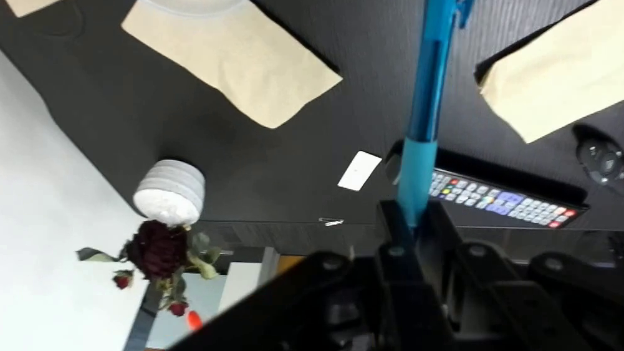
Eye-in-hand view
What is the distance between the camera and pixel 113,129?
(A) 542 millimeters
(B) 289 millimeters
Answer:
A
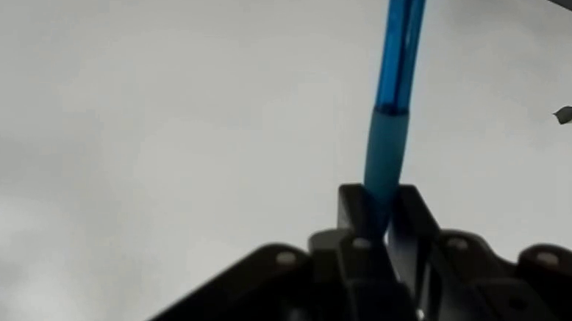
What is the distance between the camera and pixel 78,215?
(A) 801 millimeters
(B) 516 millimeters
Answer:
B
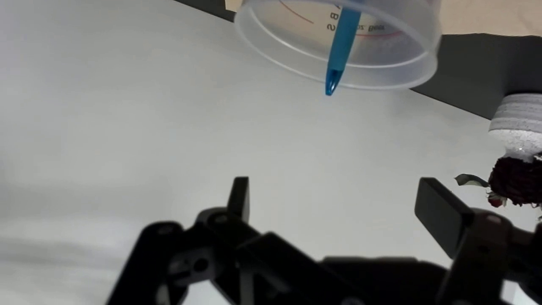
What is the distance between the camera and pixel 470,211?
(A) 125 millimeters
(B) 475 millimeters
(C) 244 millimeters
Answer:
A
